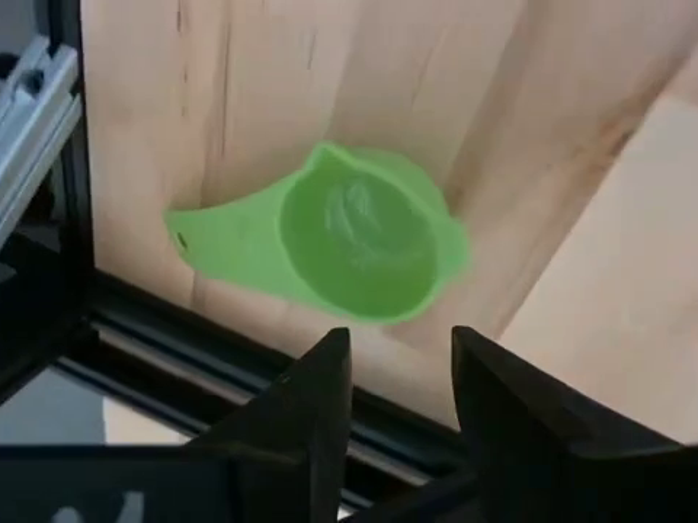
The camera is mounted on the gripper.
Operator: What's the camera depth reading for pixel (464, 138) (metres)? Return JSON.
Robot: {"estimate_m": 0.159}
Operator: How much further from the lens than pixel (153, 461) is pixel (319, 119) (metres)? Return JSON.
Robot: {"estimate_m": 0.138}
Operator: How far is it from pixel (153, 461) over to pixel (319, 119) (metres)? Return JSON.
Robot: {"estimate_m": 0.153}
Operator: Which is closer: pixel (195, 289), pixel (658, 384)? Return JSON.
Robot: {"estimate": "pixel (658, 384)"}
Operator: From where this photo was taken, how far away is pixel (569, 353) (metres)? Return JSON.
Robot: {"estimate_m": 0.189}
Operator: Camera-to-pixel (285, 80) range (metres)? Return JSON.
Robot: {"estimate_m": 0.169}
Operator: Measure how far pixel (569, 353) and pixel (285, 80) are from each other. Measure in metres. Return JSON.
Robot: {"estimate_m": 0.153}
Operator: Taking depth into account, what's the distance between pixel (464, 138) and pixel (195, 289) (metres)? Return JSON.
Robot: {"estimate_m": 0.151}
